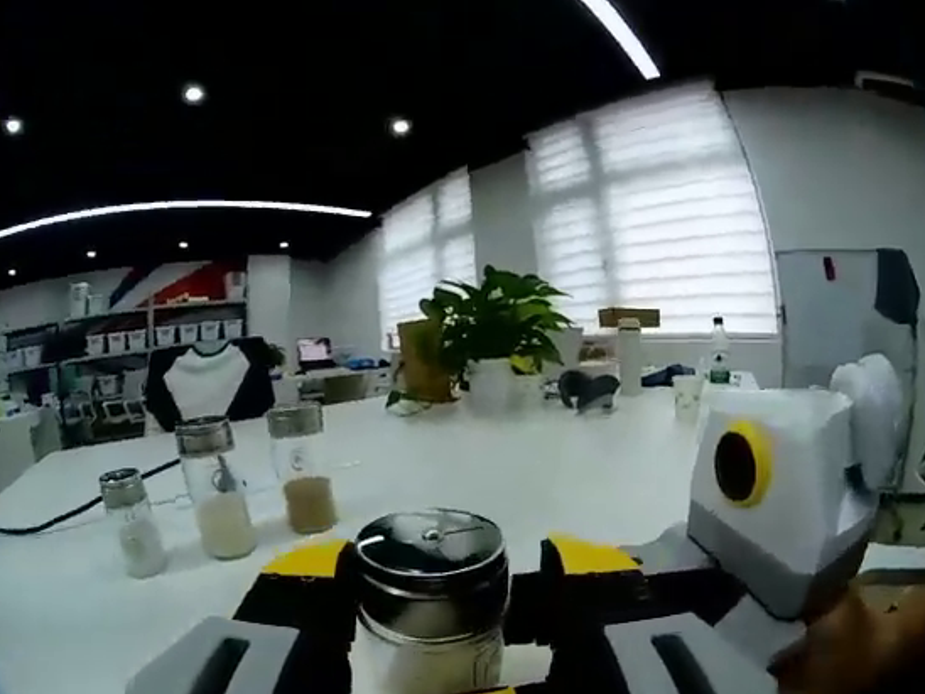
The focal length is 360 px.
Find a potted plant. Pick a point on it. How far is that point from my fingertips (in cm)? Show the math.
Where the fingertips would meet: at (445, 524), depth: about 12.4 cm
Potted plant: at (498, 323), depth: about 83.1 cm
Forward = object depth - fingertip depth = 83.1 - 12.4 = 70.7 cm
Right of the fingertips: about 11.3 cm
Down from the fingertips: about -20.1 cm
Total distance = sqrt(forward^2 + right^2 + down^2) = sqrt(70.7^2 + 11.3^2 + (-20.1)^2) = 74.4 cm
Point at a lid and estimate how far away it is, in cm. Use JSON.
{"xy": [289, 419], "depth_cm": 29.4}
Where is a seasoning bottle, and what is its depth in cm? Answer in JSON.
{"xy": [206, 439], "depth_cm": 23.5}
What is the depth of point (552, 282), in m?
2.50
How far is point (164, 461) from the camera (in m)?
0.51
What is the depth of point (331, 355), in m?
3.37
